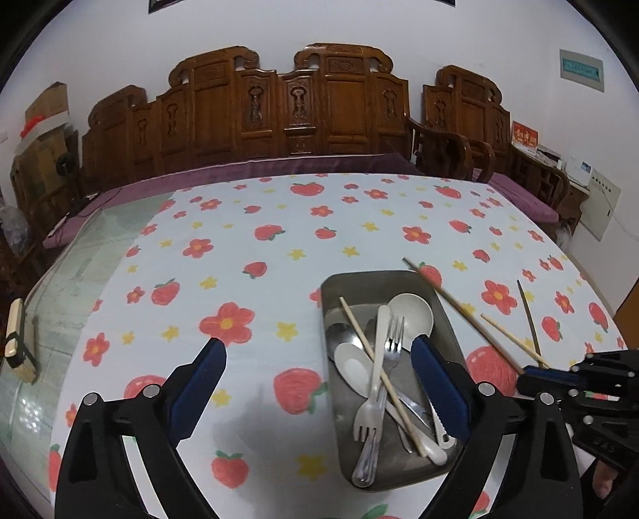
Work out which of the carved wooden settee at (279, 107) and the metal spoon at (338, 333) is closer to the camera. metal spoon
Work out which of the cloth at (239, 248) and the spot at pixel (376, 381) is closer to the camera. spot at pixel (376, 381)
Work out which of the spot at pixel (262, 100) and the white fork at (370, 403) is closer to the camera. white fork at (370, 403)
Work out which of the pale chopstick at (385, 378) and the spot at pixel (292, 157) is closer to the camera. pale chopstick at (385, 378)
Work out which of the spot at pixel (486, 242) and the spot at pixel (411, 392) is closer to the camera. spot at pixel (411, 392)
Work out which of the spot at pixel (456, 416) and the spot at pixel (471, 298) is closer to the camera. spot at pixel (456, 416)
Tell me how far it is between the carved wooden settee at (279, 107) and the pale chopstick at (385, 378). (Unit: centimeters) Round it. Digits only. 128
